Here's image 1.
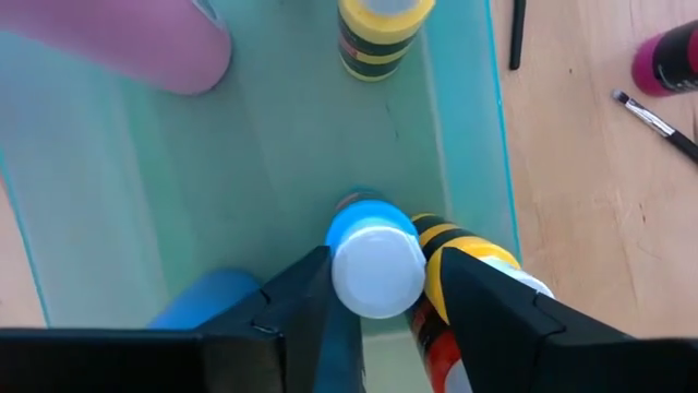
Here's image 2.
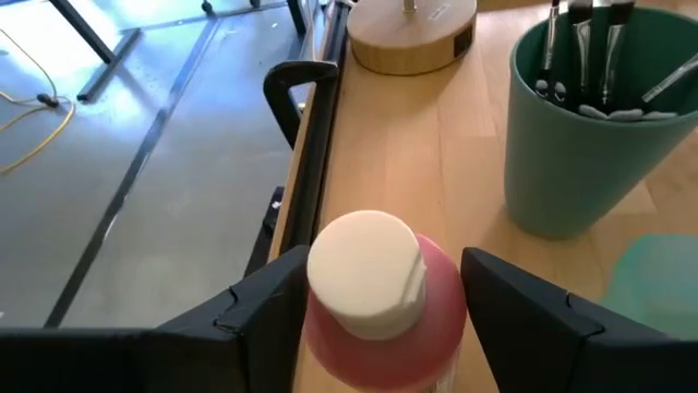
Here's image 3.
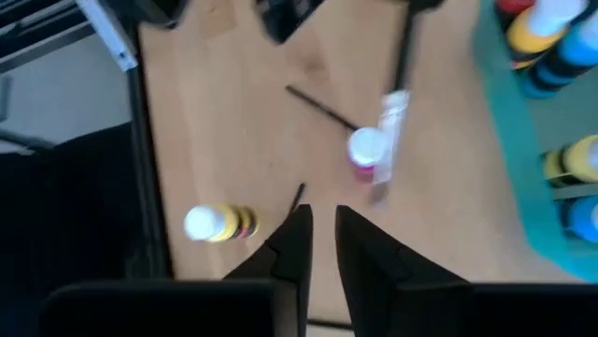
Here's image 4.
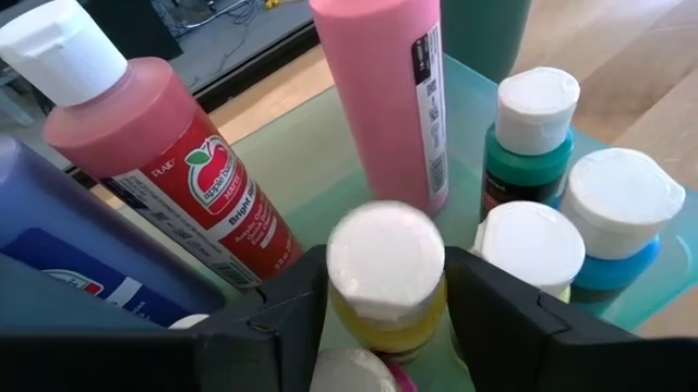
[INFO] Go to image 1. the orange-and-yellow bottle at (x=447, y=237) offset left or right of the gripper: 2.7 cm right.
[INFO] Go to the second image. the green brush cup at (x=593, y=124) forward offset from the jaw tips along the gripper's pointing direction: 4.8 cm.
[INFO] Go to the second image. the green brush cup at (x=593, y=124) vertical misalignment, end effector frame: 3.6 cm up.
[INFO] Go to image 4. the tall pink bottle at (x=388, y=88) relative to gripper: 0.4 cm right, 4.9 cm up and 5.2 cm forward.
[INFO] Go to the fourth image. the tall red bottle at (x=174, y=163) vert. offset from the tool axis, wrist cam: 2.3 cm up.
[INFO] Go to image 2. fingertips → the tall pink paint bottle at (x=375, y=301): 3.2 cm.
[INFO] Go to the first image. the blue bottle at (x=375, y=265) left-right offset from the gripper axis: 0.4 cm left.
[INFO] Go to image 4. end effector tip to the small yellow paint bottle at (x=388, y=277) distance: 2.1 cm.
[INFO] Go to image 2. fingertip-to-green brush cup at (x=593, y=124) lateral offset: 8.7 cm right.
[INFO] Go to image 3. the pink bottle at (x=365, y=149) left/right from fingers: 4.0 cm right.
